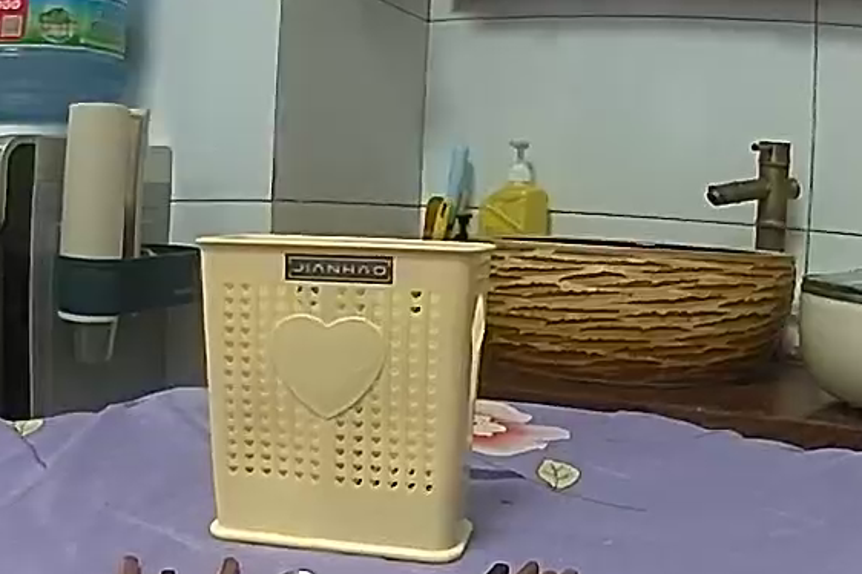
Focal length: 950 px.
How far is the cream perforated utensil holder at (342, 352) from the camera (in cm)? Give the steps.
Actual size ~ 13.3 cm
Opposite edges: (208, 390), (472, 403)
Size in the image = sqrt((472 - 208)**2 + (403 - 390)**2) = 264 px
Distance = focal length * actual size / size in the image = 950 * 13.3 / 264 = 47.9 cm
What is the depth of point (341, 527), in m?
0.467
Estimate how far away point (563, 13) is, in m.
1.318
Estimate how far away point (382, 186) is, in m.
1.329
